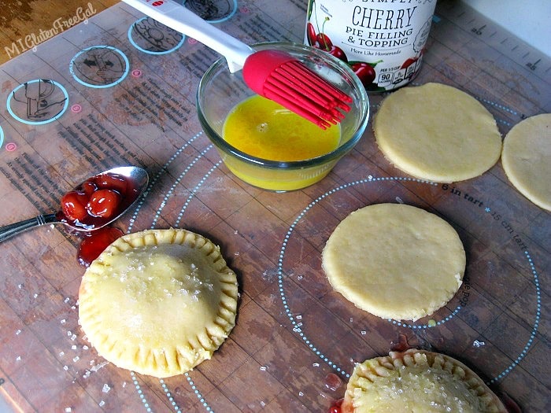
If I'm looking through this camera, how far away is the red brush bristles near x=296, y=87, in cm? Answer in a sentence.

Relative to the camera, the red brush bristles near x=296, y=87 sits at a depth of 51 centimeters.

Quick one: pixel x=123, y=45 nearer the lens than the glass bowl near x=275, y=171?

nope

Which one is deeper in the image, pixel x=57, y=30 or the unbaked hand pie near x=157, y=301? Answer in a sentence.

Of the unbaked hand pie near x=157, y=301 and pixel x=57, y=30, the more distant from the viewpoint is pixel x=57, y=30.

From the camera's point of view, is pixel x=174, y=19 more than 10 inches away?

yep

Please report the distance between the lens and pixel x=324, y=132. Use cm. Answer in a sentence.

Pixel x=324, y=132 is at a depth of 54 centimeters.

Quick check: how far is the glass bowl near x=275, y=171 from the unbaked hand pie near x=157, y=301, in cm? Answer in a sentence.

The estimated distance from the unbaked hand pie near x=157, y=301 to the glass bowl near x=275, y=171 is 10 centimeters.

